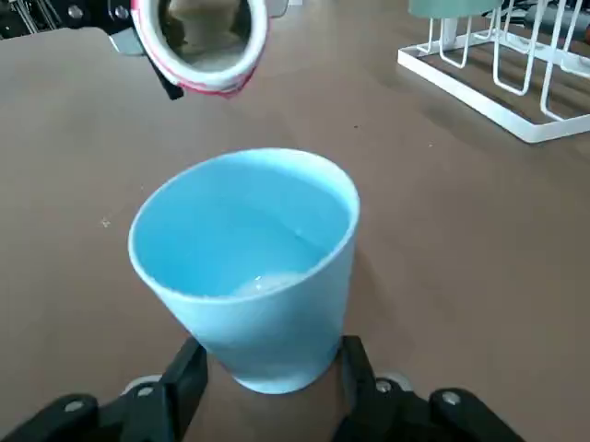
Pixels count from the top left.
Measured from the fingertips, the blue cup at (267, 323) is 59 mm away.
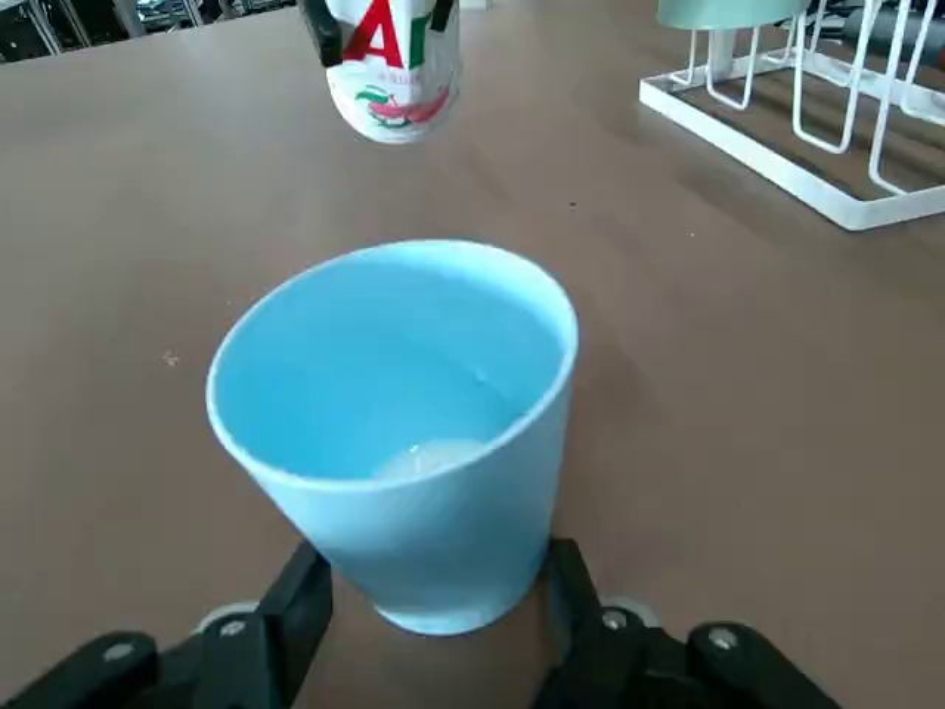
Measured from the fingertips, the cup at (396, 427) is 40 mm away.
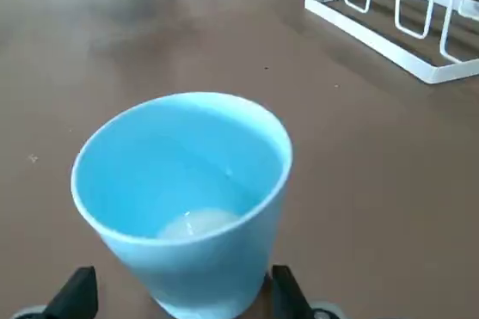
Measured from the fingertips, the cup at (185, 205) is 35 mm away.
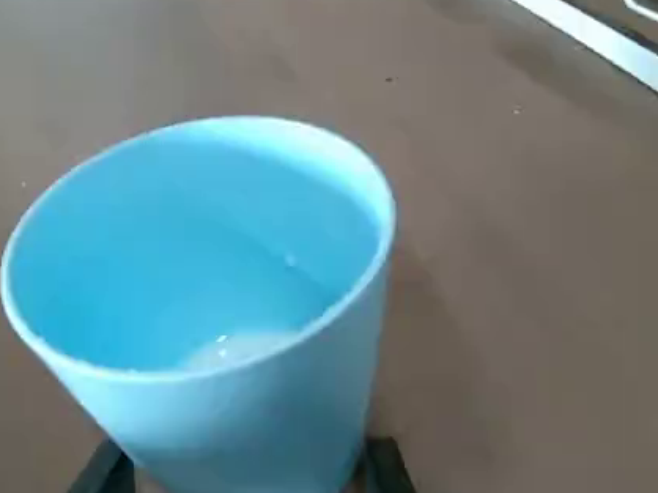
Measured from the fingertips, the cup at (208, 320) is 41 mm away.
